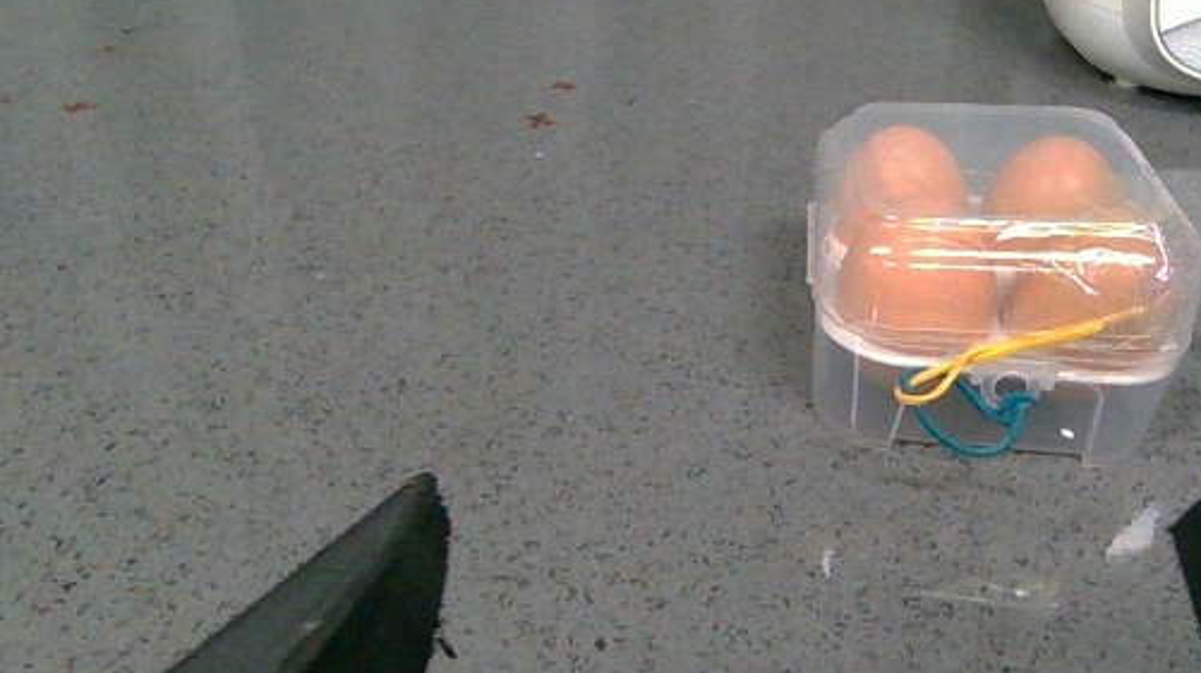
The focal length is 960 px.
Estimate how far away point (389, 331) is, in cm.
29.3
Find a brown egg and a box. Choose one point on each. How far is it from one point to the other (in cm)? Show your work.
Brown egg: pixel (916, 281), depth ≈ 23.7 cm
Box: pixel (1008, 264), depth ≈ 24.3 cm
Difference in the image plane ≈ 2.5 cm
Depth difference = 24.3 − 23.7 = 0.6 cm
Straight-line distance = √(difference in the image plane² + depth difference²) = √(2.5² + 0.6²) = 2.6 cm
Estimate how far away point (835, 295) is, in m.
0.254
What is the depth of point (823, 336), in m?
0.256
